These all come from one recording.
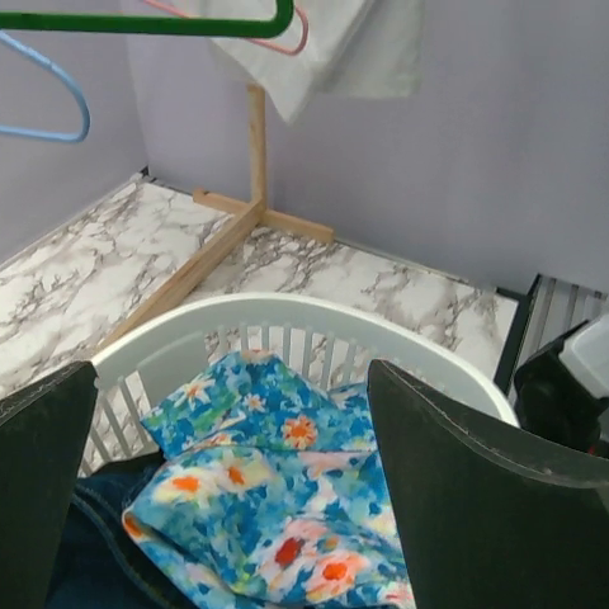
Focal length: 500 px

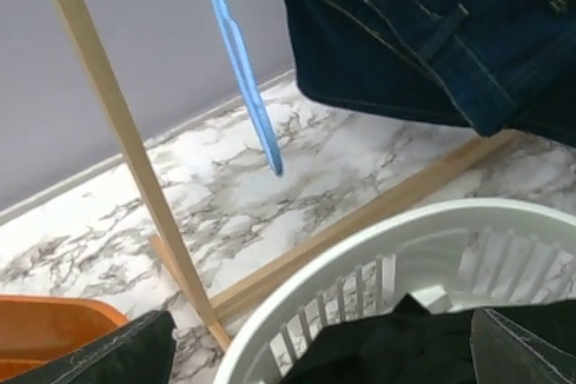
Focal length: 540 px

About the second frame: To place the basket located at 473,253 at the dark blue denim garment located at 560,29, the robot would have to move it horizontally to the right in the image.
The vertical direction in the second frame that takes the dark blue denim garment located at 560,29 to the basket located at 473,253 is down.
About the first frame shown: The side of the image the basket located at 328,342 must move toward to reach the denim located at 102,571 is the left.
